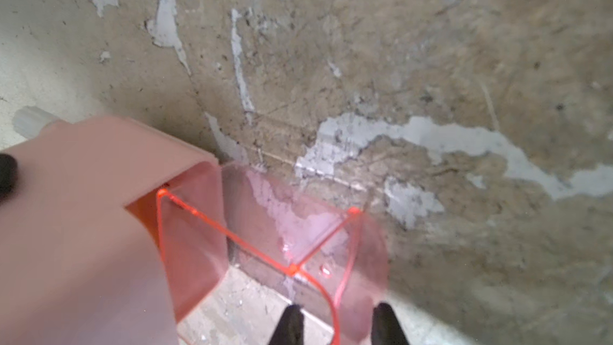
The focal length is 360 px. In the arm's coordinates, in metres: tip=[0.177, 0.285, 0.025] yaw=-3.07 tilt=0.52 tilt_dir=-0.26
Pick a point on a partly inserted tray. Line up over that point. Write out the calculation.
Partly inserted tray: pixel (347, 271)
Where the gripper would land: (363, 280)
Offset right in the picture: about -0.006 m
Offset up in the picture: about 0.000 m
Picture right, in the arm's axes = (cos(yaw), sin(yaw)) = (cos(-3.07), sin(-3.07)) = (-0.997, -0.072)
Picture up, in the arm's axes = (-sin(yaw), cos(yaw)) = (0.072, -0.997)
Move = offset right * picture right + offset up * picture up = -0.006 * (-0.997, -0.072) + 0.000 * (0.072, -0.997) = (0.006, 0.000) m
Goal = tip + move = (0.177, 0.285) + (0.006, 0.000) = (0.183, 0.285) m
Length of the move = sqrt(0.006^2 + 0.000^2) = 0.006 m
Already lined up (within 0.02 m)? 0.006 < 0.02, so yes
